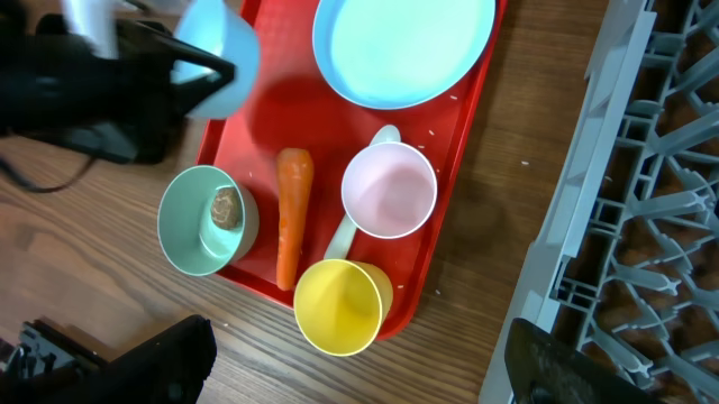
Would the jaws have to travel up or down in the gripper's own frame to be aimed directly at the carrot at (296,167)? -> down
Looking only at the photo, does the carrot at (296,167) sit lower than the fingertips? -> no
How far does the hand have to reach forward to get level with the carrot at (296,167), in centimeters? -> 27.4
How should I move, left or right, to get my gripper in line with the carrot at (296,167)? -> left
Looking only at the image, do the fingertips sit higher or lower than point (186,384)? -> higher
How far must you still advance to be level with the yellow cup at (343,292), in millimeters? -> 216
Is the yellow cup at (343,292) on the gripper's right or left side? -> left
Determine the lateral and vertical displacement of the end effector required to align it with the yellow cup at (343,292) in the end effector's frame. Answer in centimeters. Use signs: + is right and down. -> (-1.4, 15.8)
